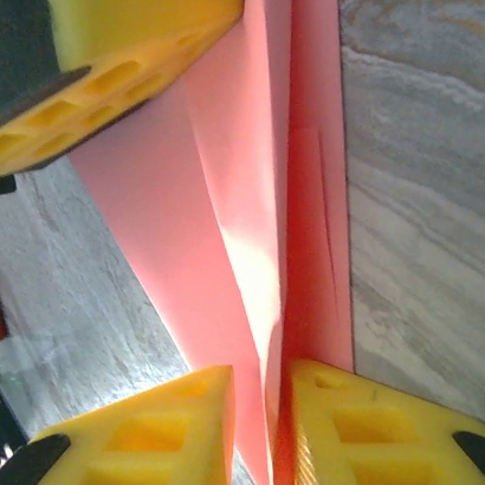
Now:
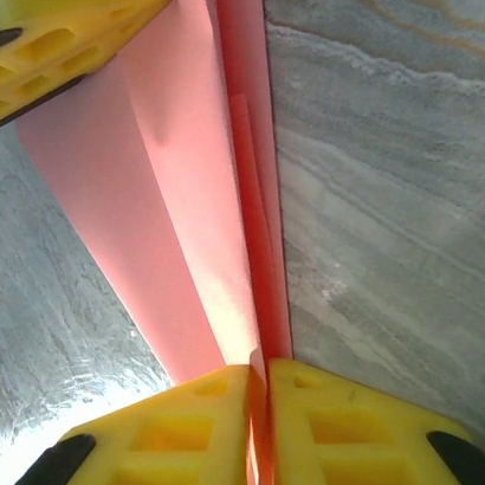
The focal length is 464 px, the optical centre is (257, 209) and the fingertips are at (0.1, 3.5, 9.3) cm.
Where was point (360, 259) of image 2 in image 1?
[462, 316]
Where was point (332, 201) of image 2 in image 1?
[429, 250]
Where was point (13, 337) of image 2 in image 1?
[77, 355]
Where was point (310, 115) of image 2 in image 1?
[402, 153]
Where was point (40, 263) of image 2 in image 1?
[103, 286]
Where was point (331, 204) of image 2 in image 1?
[427, 252]
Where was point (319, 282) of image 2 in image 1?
[412, 336]
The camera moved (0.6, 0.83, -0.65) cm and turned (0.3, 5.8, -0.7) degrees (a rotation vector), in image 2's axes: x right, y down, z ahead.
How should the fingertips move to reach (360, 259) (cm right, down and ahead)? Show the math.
In image 1: (462, 316)
Lens distortion: small
Corrected for the turn = (462, 316) rotated by (-0.3, -5.8, 0.7) degrees = (407, 317)
Shift in y = 317 - 259 = 58 px
Pixels from centre = 317 - 209 = 108 px
Depth = (focal length * move down - pixels from centre * move ahead) / shift = (464 * 0.83 - 108 * (-0.65)) / 58 = (385.12 - (-70.2)) / 58 = 455.32 / 58 = 7.9 cm
Right of the camera = (x - centre x) * depth / focal length = (360 - 257) * 7.9 / 464 = 1.8 cm
Down from the camera = (y - centre y) * depth / focal length = (259 - 209) * 7.9 / 464 = 0.9 cm
From the fingertips = (right, down, depth) - fingertips = (1.8, 0.9, 7.9) - (0.1, 3.5, 9.3) = (1.7, -2.6, -1.4) cm
If I closed now, would that point be between the fingertips? no
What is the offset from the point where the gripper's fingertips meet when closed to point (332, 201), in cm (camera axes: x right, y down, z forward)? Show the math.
In image 1: (429, 250)
Lens distortion: small
Corrected for the turn = (429, 250) rotated by (-0.3, -5.8, 0.7) degrees = (377, 253)
Shift in y = 253 - 201 = 52 px
Pixels from centre = 253 - 209 = 44 px
Depth = (focal length * move down - pixels from centre * move ahead) / shift = (464 * 0.83 - 44 * (-0.65)) / 52 = (385.12 - (-28.6)) / 52 = 413.72 / 52 = 8.0 cm
Right of the camera = (x - centre x) * depth / focal length = (332 - 257) * 8.0 / 464 = 1.3 cm
Down from the camera = (y - centre y) * depth / focal length = (201 - 209) * 8.0 / 464 = -0.1 cm
From the fingertips = (right, down, depth) - fingertips = (1.3, -0.1, 8.0) - (0.1, 3.5, 9.3) = (1.2, -3.6, -1.3) cm
If I closed now, would that point be between the fingertips? no
